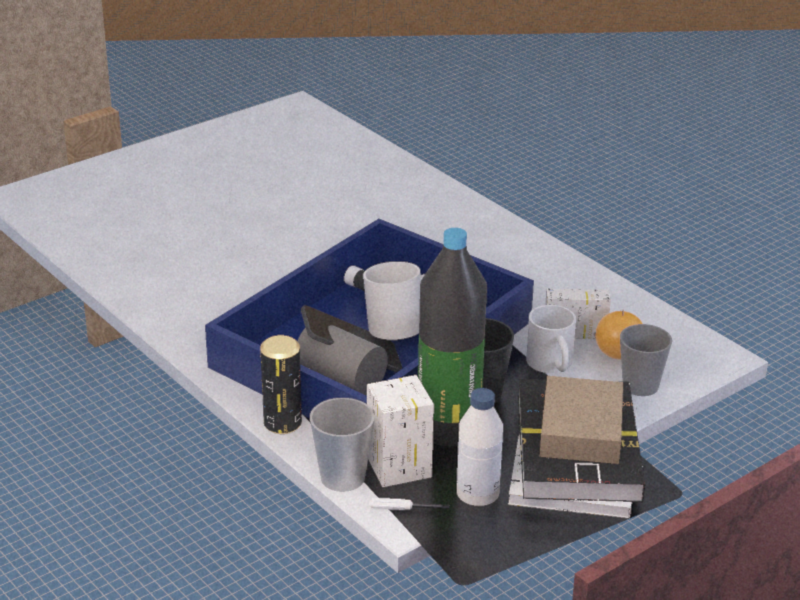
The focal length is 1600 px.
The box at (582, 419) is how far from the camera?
2.10 metres
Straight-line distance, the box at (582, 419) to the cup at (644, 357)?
0.19 metres
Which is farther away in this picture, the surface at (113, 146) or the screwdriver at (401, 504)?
the surface at (113, 146)
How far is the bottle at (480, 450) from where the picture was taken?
2.03 metres
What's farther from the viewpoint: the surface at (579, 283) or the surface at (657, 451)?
the surface at (657, 451)
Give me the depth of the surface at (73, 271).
2.56 metres
